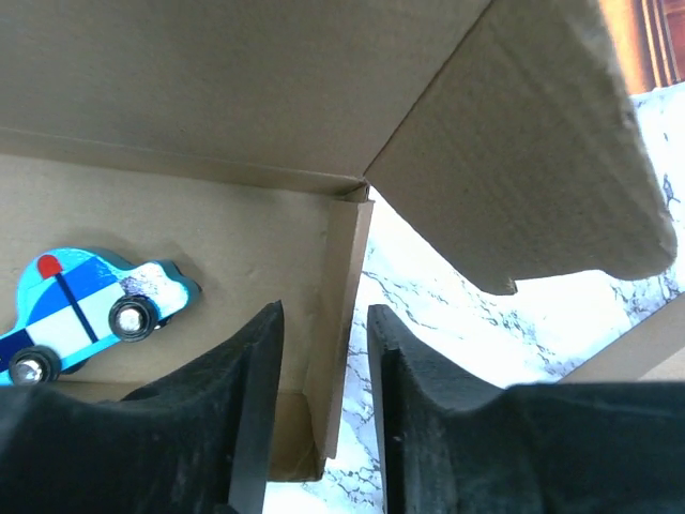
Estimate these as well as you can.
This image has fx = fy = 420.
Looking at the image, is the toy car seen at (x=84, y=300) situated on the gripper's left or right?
left
